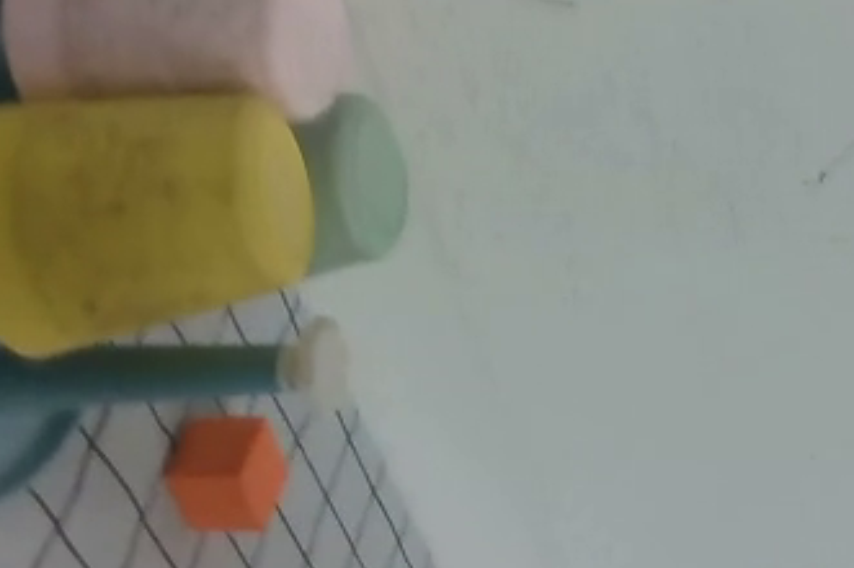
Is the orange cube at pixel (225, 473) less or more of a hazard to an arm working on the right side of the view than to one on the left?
less
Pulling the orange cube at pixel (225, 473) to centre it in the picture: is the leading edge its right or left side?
right
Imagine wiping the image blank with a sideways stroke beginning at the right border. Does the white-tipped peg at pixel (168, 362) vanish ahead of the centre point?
no
